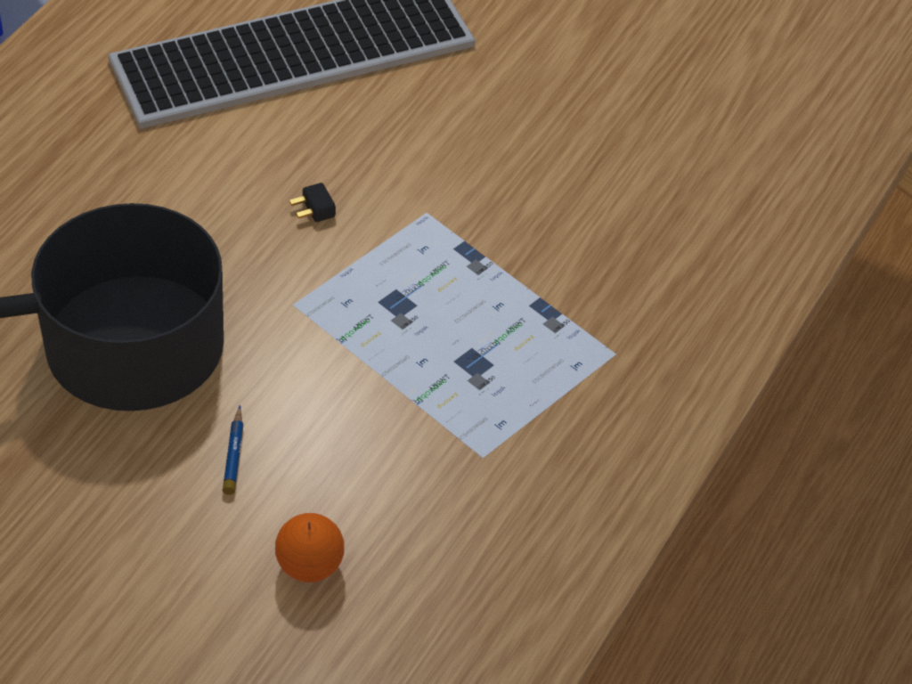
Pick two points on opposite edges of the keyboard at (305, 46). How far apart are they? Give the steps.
True size: about 43.2 cm
Edges: (123, 91), (456, 10)
Size in the image = sqrt((456 - 123)^2 + (91 - 10)^2) = 343 px
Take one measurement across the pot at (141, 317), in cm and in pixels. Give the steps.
True size: about 22.7 cm
Edges: (60, 227), (201, 383)
Size in the image = sqrt((201 - 60)^2 + (383 - 227)^2) = 210 px
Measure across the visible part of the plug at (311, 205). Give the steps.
True size: about 4.3 cm
Edges: (296, 214), (329, 196)
Size in the image = sqrt((329 - 296)^2 + (214 - 196)^2) = 38 px
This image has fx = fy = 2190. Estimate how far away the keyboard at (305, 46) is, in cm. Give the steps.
Distance from the camera = focal length * true size / size in the image = 2190 * 43.2 / 343 = 275.8 cm
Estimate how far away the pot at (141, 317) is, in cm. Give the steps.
Distance from the camera = focal length * true size / size in the image = 2190 * 22.7 / 210 = 236.7 cm
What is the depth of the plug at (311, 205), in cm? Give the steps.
Distance from the camera = focal length * true size / size in the image = 2190 * 4.3 / 38 = 247.8 cm
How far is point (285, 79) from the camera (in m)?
2.66
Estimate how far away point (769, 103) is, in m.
2.68
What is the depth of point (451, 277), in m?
2.47
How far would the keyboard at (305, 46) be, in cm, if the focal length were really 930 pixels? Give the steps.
Distance from the camera = focal length * true size / size in the image = 930 * 43.2 / 343 = 117.1 cm
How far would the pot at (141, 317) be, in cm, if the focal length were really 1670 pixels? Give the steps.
Distance from the camera = focal length * true size / size in the image = 1670 * 22.7 / 210 = 180.5 cm
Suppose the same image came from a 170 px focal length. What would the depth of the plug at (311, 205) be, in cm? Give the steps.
Distance from the camera = focal length * true size / size in the image = 170 * 4.3 / 38 = 19.2 cm
